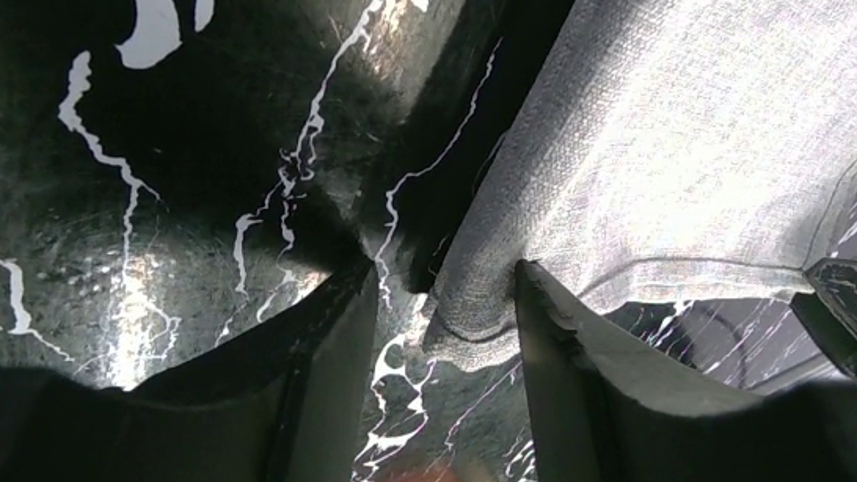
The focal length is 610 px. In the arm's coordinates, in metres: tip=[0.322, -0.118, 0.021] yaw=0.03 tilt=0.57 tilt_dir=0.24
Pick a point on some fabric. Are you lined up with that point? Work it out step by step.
Fabric: pixel (757, 32)
Going straight down, the gripper lands at: (420, 240)
Error right in the image ≈ 0.107 m
Error up in the image ≈ 0.032 m
Image right, in the arm's axes = (cos(yaw), sin(yaw)) = (cos(0.03), sin(0.03)) = (1.000, 0.030)
Image up, in the arm's axes = (-sin(yaw), cos(yaw)) = (-0.030, 1.000)
Move = error right * image right + error up * image up = 0.107 * (1.000, 0.030) + 0.032 * (-0.030, 1.000) = (0.106, 0.035) m
Goal = tip + move = (0.322, -0.118) + (0.106, 0.035) = (0.428, -0.083) m
Distance to move = sqrt(0.106^2 + 0.035^2) = 0.112 m
Lined up (within 0.02 m)? 0.112 >= 0.02, so no
